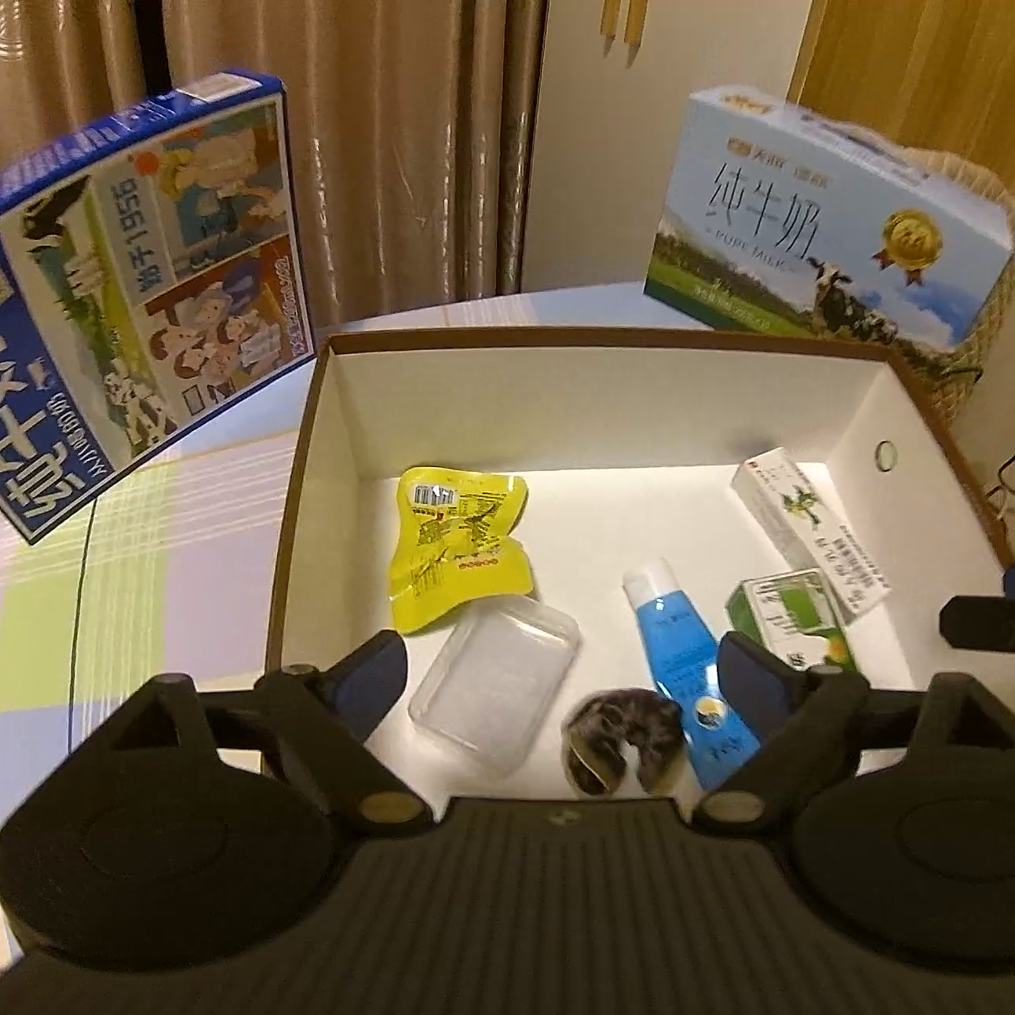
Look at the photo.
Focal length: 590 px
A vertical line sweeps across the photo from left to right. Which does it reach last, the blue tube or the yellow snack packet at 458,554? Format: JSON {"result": "the blue tube"}
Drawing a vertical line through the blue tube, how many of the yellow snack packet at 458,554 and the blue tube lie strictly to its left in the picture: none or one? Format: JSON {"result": "one"}
